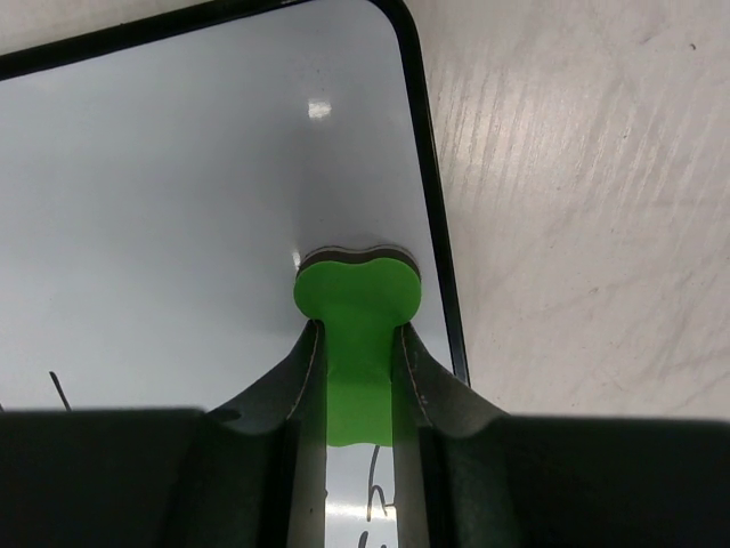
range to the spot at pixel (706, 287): 16 cm
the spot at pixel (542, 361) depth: 17 cm
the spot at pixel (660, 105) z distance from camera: 13 cm
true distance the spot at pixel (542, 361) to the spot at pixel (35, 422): 17 cm
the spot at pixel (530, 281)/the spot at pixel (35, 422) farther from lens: the spot at pixel (530, 281)
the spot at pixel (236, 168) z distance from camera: 14 cm
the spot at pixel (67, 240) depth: 15 cm
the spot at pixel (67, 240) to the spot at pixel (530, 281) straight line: 16 cm
